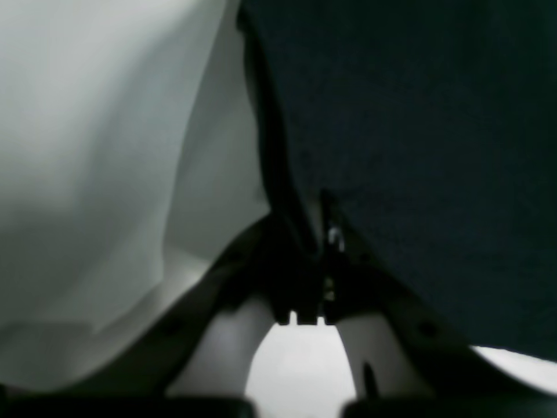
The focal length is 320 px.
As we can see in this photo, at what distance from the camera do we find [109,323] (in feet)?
0.506

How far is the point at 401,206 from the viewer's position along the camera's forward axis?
15.2 cm

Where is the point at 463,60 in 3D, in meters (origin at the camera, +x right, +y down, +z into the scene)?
(0.094, -0.076, 0.154)

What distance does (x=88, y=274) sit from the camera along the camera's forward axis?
15.5cm

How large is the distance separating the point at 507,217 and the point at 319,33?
0.134 meters

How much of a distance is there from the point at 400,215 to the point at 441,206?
0.023 metres

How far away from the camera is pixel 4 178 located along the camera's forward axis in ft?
0.506

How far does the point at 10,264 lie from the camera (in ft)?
0.495

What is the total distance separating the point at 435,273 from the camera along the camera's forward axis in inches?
5.95

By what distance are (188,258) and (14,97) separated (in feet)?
0.364

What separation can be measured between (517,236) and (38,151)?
24.3cm

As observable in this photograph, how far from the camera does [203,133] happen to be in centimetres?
16.6

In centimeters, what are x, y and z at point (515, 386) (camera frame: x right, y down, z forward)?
(3.7, 2.8, 4.6)

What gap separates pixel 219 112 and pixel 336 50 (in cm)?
6.6

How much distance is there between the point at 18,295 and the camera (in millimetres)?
150

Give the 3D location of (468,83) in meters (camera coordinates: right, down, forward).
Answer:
(0.098, -0.065, 0.156)

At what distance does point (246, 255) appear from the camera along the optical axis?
8.5 centimetres

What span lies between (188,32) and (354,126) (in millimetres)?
102
